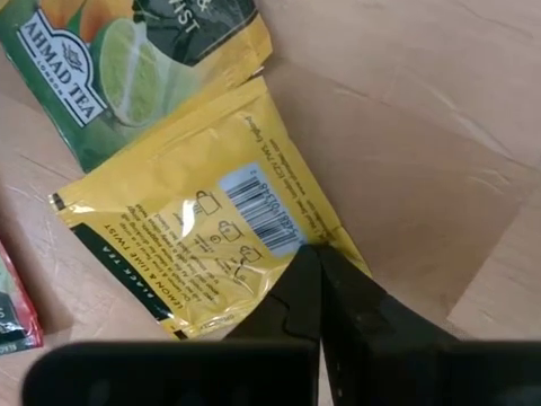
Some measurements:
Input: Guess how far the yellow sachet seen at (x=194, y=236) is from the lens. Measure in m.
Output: 0.11 m.
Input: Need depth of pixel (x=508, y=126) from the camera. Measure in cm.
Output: 8 cm, roughly.
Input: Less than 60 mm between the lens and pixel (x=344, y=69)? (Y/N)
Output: N
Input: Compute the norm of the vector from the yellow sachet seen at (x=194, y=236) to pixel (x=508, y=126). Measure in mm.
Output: Roughly 87 mm in a straight line.
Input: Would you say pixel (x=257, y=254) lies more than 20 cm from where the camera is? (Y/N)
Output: N
